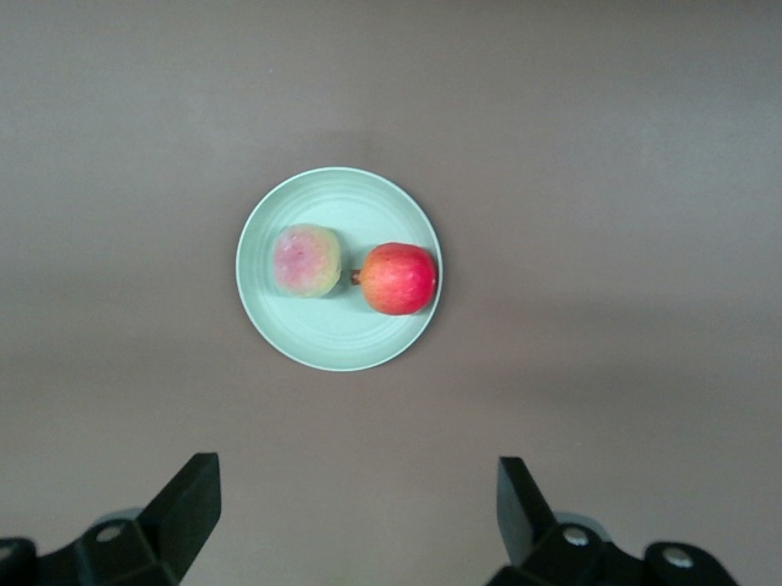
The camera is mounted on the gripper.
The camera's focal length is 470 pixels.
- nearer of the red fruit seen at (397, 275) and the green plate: the red fruit
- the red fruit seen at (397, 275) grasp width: 3.5 inches
